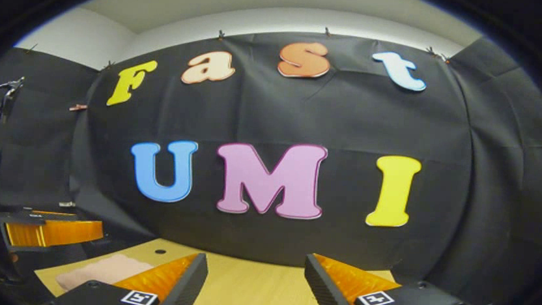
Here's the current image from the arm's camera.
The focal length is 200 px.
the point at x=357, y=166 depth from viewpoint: 0.602 metres
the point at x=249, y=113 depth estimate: 0.673 metres
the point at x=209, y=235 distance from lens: 0.706 metres
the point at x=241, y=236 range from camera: 0.676 metres
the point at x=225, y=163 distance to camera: 0.682 metres
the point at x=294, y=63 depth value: 0.668 metres
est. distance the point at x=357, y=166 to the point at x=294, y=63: 0.478 metres
